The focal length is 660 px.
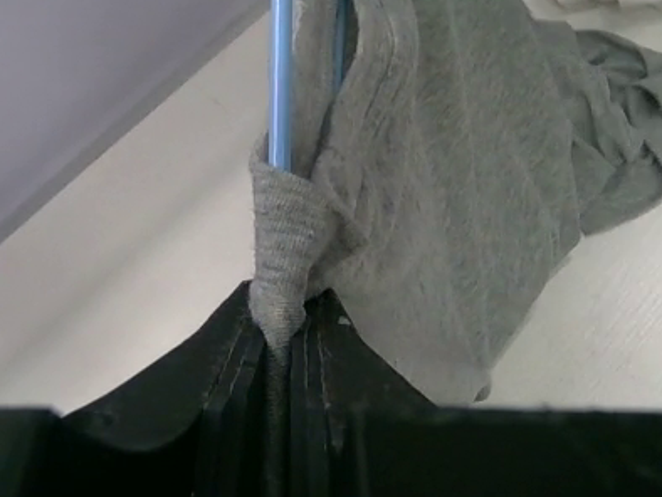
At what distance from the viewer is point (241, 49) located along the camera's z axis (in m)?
0.613

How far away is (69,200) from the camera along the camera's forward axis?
584mm

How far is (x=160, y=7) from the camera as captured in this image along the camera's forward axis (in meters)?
0.586

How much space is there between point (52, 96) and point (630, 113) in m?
0.474

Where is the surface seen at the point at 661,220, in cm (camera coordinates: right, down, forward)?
(22.8, -1.9, 45.9)

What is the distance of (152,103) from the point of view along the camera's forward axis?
0.616 meters

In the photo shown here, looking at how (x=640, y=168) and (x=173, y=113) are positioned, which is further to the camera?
(x=173, y=113)

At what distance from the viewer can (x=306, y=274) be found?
0.380ft

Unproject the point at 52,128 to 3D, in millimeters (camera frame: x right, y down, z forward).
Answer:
(-256, -110, 590)

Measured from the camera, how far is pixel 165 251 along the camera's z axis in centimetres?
53.9

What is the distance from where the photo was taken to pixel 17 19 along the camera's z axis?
501mm

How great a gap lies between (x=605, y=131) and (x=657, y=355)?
15.0 cm

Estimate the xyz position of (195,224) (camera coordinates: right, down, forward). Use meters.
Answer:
(-0.112, -0.020, 0.543)

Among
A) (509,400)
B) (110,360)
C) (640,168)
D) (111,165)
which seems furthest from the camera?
(111,165)

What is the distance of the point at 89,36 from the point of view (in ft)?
1.824

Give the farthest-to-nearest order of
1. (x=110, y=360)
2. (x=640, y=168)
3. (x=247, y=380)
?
(x=110, y=360) → (x=640, y=168) → (x=247, y=380)

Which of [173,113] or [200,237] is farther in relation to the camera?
[173,113]

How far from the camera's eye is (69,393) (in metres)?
0.505

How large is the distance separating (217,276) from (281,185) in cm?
41.3

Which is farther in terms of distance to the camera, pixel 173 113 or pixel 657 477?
pixel 173 113

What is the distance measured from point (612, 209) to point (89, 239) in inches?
16.43

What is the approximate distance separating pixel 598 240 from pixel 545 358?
94 mm

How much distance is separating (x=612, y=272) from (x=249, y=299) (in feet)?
1.281
